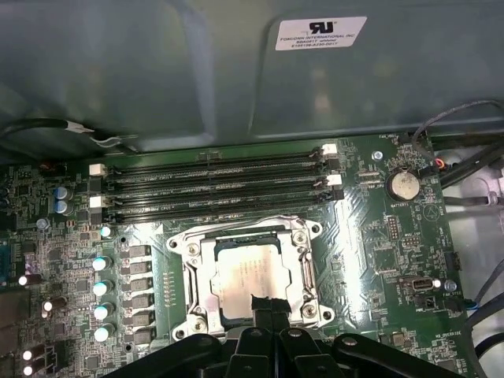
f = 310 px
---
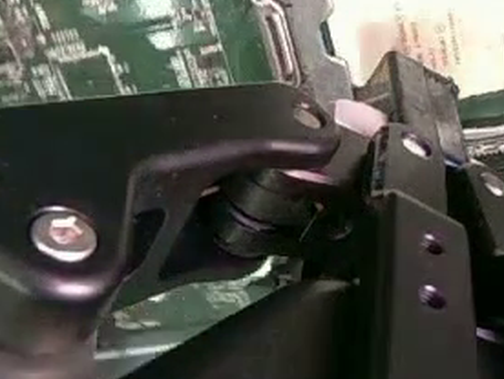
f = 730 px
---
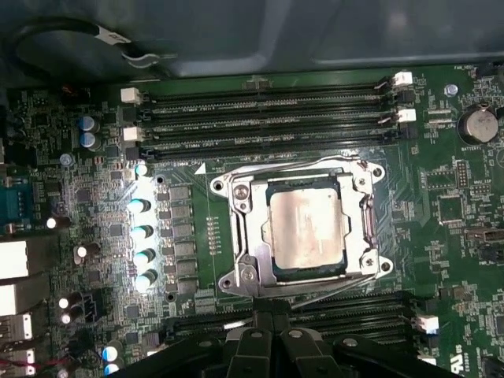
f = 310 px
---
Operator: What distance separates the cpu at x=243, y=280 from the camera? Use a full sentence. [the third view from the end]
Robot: The cpu at x=243, y=280 sits 0.197 meters from the camera.
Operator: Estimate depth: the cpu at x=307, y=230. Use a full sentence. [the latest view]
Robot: The estimated depth of the cpu at x=307, y=230 from the camera is 0.176 meters.
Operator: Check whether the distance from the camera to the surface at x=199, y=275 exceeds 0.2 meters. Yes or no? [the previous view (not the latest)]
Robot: no
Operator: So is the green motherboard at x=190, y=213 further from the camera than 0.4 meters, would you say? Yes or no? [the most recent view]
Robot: no
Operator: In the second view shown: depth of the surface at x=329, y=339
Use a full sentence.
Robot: Looking through the camera, the surface at x=329, y=339 is about 0.083 meters away.
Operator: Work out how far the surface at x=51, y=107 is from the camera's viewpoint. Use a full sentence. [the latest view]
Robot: The depth of the surface at x=51, y=107 is 0.175 meters.
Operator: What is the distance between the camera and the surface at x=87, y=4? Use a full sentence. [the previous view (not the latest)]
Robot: The depth at the surface at x=87, y=4 is 0.194 meters.
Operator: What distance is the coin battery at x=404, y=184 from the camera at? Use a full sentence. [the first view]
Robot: The distance between the lens and the coin battery at x=404, y=184 is 0.216 meters.
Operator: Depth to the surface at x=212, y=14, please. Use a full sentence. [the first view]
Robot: Looking through the camera, the surface at x=212, y=14 is about 0.099 meters away.
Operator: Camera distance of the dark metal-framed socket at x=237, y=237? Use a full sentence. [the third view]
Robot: The z-distance from the camera to the dark metal-framed socket at x=237, y=237 is 0.177 meters.
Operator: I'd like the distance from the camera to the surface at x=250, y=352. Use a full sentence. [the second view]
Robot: The depth at the surface at x=250, y=352 is 0.077 meters.
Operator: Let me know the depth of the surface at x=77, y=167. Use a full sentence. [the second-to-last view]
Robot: Looking through the camera, the surface at x=77, y=167 is about 0.085 meters away.
